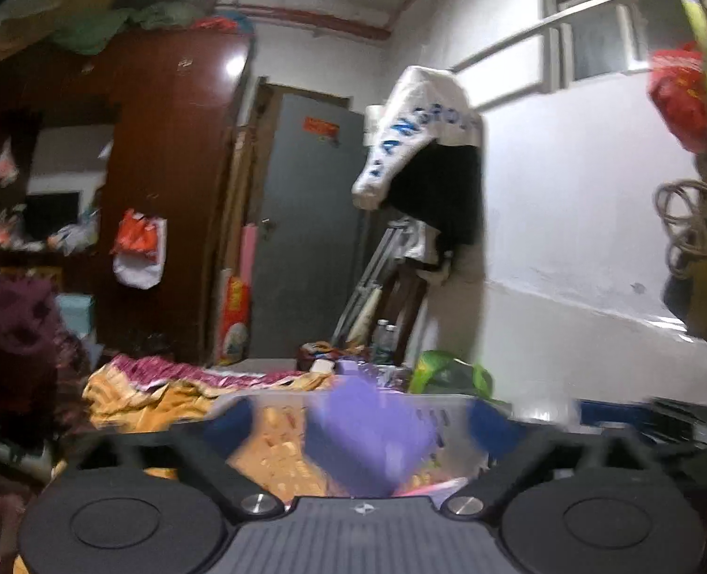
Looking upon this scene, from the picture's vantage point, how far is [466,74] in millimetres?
1367

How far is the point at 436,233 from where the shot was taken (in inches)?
48.56

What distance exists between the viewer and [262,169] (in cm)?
239.9

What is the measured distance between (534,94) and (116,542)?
1347mm

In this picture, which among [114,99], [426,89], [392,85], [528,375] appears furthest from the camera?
[392,85]

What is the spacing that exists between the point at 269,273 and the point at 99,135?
188.5 centimetres

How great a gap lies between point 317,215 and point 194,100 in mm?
1224

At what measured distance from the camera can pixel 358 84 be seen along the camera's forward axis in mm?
2609

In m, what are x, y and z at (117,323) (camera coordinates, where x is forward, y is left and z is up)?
(1.902, 1.545, -0.197)

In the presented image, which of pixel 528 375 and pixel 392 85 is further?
pixel 392 85

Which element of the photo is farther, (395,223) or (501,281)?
(395,223)

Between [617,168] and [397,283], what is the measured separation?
3.873 feet

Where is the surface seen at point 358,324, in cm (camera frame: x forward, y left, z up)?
(177.8, -2.5, -18.9)

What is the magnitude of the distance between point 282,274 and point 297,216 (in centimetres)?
43.9

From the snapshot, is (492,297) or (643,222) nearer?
(643,222)

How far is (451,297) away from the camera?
1.362m

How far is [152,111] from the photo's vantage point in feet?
5.786

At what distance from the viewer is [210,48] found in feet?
5.834

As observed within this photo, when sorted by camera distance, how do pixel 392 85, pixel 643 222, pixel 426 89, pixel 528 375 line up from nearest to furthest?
1. pixel 643 222
2. pixel 528 375
3. pixel 426 89
4. pixel 392 85

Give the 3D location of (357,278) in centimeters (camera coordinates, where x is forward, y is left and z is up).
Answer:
(271.6, -3.1, 6.9)

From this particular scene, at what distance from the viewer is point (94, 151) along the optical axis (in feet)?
6.738

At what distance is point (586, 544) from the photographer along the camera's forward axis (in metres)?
0.036

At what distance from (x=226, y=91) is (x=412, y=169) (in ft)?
5.058
